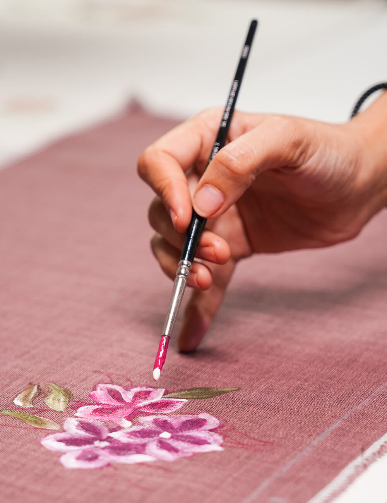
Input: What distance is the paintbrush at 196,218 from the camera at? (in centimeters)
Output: 46.3 centimeters
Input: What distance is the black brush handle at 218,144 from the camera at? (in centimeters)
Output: 49.4 centimeters
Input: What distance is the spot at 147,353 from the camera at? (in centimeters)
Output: 47.7 centimeters
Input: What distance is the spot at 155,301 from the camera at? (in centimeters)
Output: 54.9 centimeters
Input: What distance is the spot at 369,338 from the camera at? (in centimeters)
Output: 49.0 centimeters
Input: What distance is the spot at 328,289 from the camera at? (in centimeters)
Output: 56.3 centimeters
